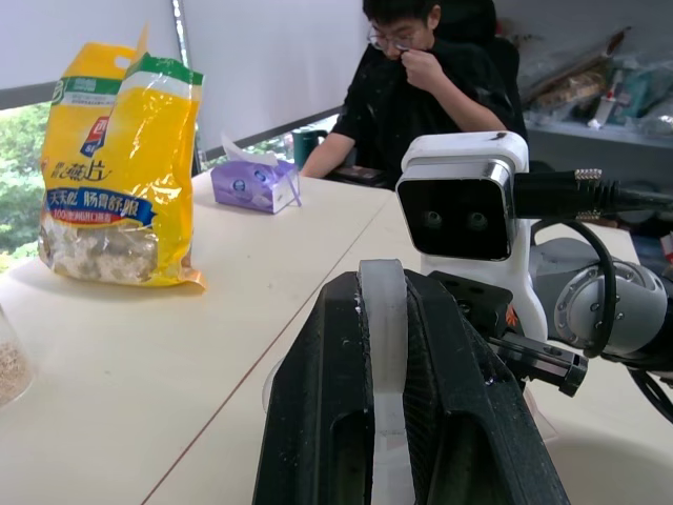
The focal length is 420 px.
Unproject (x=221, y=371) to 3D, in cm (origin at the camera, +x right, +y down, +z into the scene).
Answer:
(-10.3, 10.5, 36.9)

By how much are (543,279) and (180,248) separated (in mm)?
374

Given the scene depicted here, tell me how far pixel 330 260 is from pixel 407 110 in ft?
2.180

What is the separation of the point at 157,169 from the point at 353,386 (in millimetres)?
439

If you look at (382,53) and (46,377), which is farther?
(382,53)

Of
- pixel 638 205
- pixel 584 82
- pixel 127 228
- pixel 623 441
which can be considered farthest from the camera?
pixel 584 82

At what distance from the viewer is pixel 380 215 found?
65.2 centimetres

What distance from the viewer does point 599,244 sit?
229 millimetres

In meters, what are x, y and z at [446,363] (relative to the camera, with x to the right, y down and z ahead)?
(0.017, 0.017, 0.065)

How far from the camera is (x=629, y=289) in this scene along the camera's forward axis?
0.227 meters

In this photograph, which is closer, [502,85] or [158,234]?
[158,234]

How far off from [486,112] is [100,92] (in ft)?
2.725

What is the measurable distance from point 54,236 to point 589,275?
19.63 inches

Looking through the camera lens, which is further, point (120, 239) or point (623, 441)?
point (120, 239)

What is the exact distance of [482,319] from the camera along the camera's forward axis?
0.157 metres

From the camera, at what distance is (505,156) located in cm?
14.6

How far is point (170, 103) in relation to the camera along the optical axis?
449 millimetres

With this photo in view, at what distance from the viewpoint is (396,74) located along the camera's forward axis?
1042 millimetres

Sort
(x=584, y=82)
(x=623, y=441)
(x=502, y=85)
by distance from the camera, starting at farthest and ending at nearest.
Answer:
(x=584, y=82)
(x=502, y=85)
(x=623, y=441)

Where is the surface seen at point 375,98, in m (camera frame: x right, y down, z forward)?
(0.101, -0.410, 1.075)

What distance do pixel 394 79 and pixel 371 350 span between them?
107.9cm

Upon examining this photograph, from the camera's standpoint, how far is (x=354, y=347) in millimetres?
68

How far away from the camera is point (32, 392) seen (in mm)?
340
